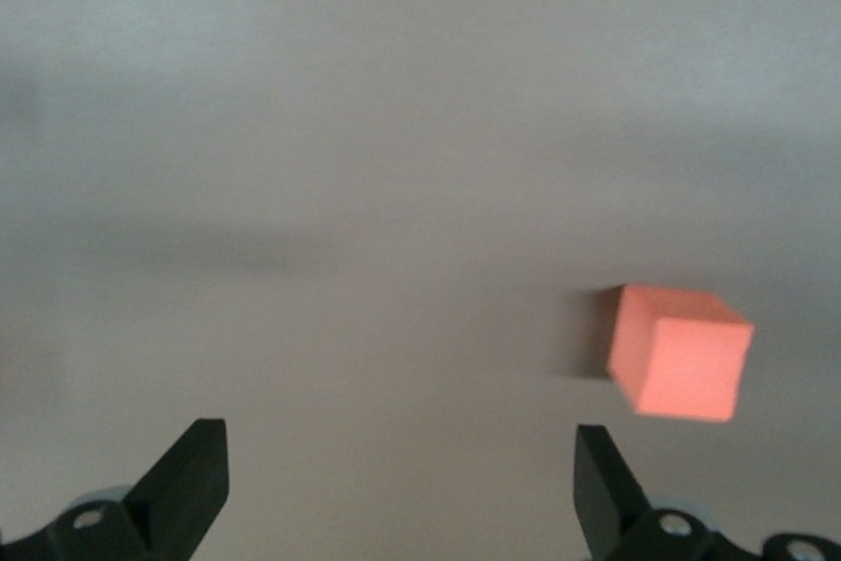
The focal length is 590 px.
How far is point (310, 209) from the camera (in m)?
0.39
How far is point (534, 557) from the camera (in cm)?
45.5
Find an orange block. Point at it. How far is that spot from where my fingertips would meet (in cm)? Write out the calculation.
Where the fingertips would meet: pixel (401, 457), depth ≈ 16.4 cm
Orange block: pixel (680, 348), depth ≈ 34.5 cm
Forward = object depth - fingertip depth = 34.5 - 16.4 = 18.1 cm
Right of the fingertips ≈ 15.2 cm
Down from the fingertips ≈ 0.5 cm
Total distance = √(forward² + right² + down²) = √(18.1² + 15.2² + 0.5²) = 23.6 cm
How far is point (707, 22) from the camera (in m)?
0.35
